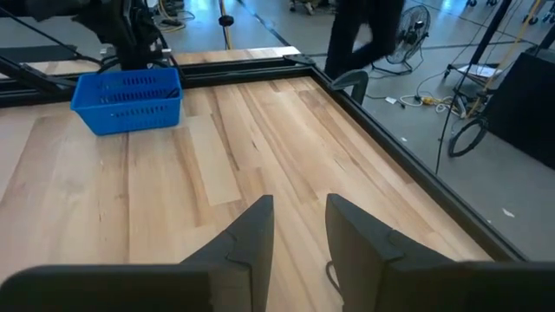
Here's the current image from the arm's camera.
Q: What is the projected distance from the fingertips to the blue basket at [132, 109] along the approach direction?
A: ~31.6 cm
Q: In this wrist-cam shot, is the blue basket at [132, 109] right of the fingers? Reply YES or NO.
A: NO
